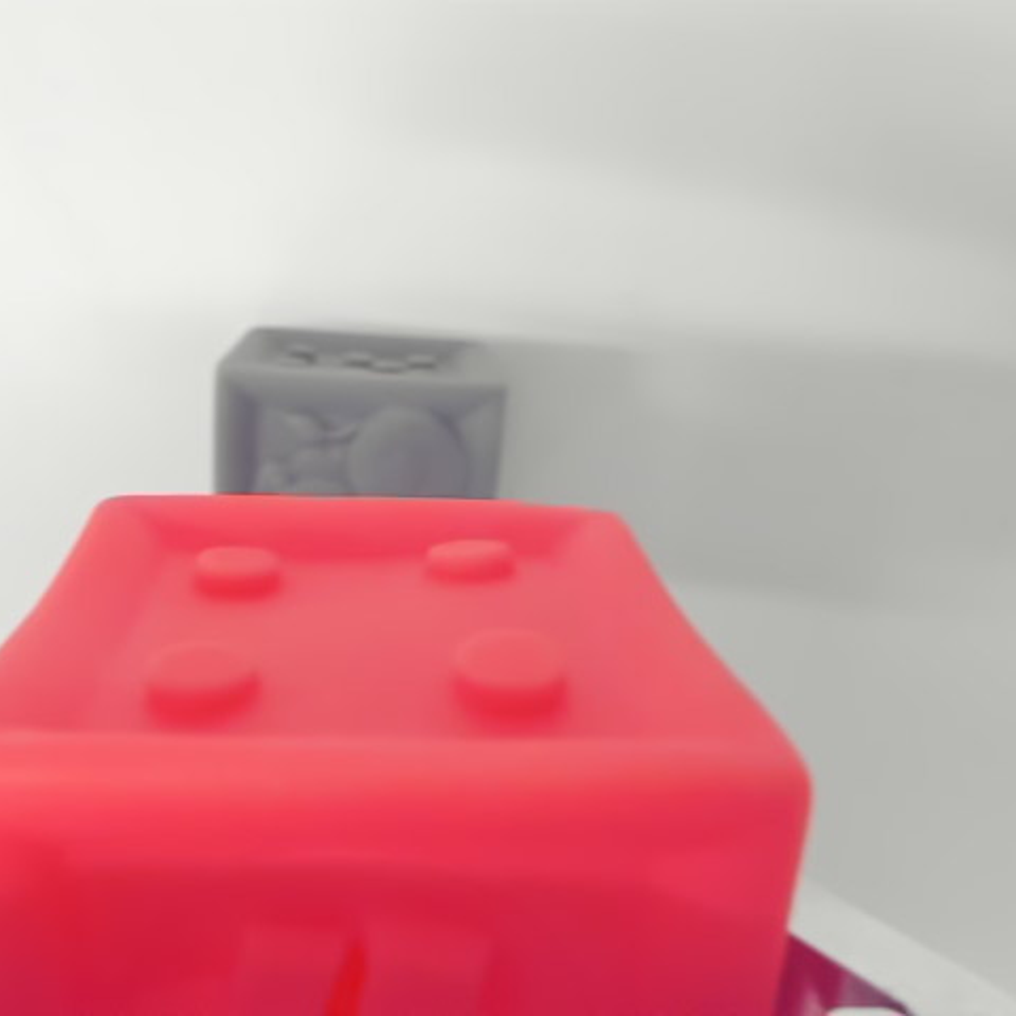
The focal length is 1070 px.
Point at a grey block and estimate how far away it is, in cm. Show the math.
Location: (324, 411)
Edges: (216, 409), (502, 416)
Apparent size = sqrt((502 - 216)^2 + (416 - 409)^2) = 286 px
True size: about 5.2 cm
Distance from the camera = focal length * true size / apparent size = 1070 * 5.2 / 286 = 19.5 cm
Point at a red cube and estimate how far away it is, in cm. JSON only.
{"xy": [314, 805], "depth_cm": 6.6}
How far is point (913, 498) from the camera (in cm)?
25.1
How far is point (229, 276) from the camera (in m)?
0.24
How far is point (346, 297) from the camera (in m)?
0.24
